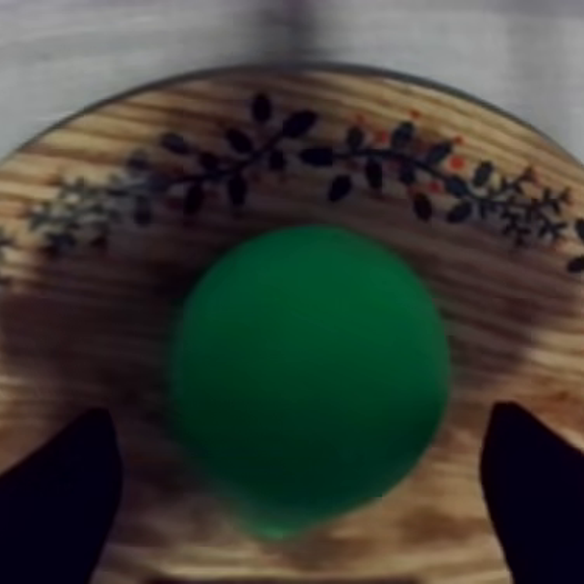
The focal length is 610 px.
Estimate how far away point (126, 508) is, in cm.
17.4
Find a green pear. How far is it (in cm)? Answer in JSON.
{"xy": [306, 373], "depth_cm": 11.2}
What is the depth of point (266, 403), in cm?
11.4
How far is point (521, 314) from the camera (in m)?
0.17
